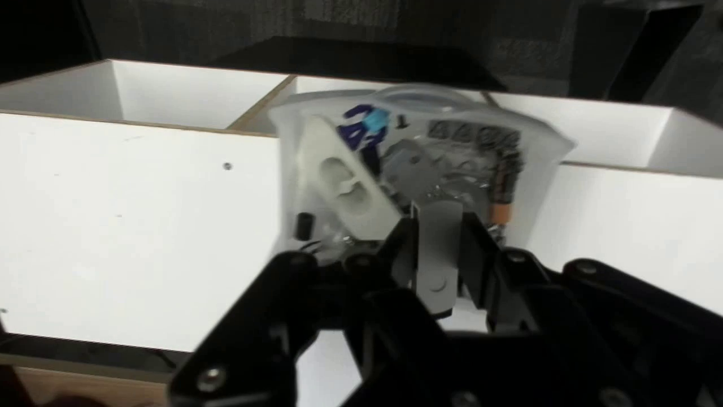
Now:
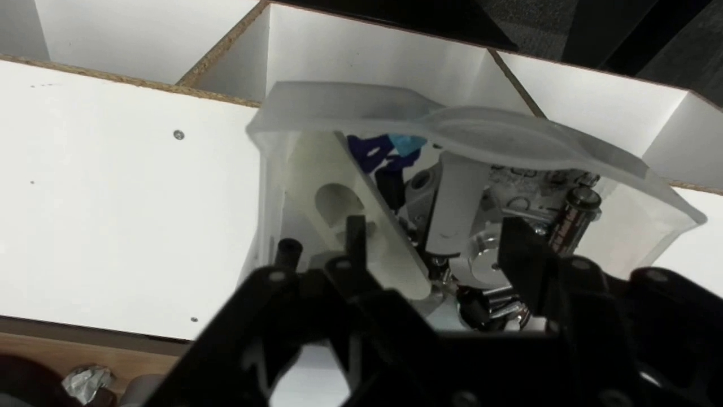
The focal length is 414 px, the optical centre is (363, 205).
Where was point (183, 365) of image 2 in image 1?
on the gripper
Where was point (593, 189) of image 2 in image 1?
[516, 148]
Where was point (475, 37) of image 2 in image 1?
[469, 84]
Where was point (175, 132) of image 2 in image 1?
[224, 164]
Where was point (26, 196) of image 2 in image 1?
[115, 228]
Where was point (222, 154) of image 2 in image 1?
[260, 178]
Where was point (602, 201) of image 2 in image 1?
[525, 155]
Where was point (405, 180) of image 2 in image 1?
[380, 155]
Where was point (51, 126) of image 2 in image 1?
[136, 169]
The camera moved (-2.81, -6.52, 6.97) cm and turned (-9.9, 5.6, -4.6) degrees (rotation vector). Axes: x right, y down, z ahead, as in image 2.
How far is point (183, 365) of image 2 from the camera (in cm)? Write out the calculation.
Match in image 1: it moves with the camera, so can't triangulate
Estimated depth ≈ 8.4 cm
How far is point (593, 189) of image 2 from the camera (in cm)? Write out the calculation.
Match in image 1: (516, 148)
Lens distortion: small
Without the rotation = (516, 148) rotated by (9.9, -5.6, 4.6) degrees = (483, 87)
Disparity in x = 483 − 593 = -110 px
Pixels from centre = 483 − 363 = 120 px
Depth = (focal length × move right − pixels from centre × move ahead) / disparity = (414 × (-2.81) − 120 × 6.97) / (-110) = (-1163.34 − 836.4) / (-110) = -1999.74 / (-110) = 18.2 cm
